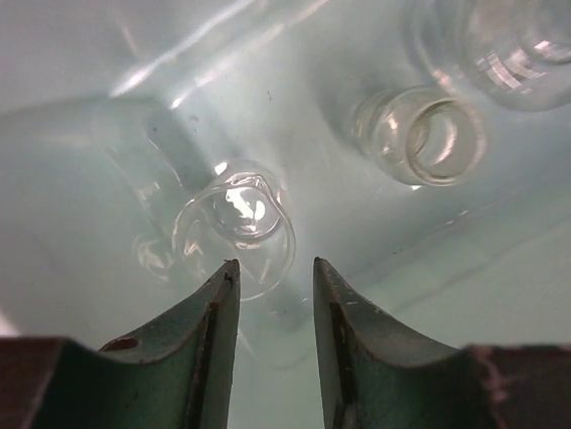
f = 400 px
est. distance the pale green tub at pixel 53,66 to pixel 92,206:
58 millimetres
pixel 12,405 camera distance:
31 millimetres
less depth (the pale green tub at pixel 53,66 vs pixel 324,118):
The pale green tub at pixel 53,66
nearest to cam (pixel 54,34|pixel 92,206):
Pixel 54,34
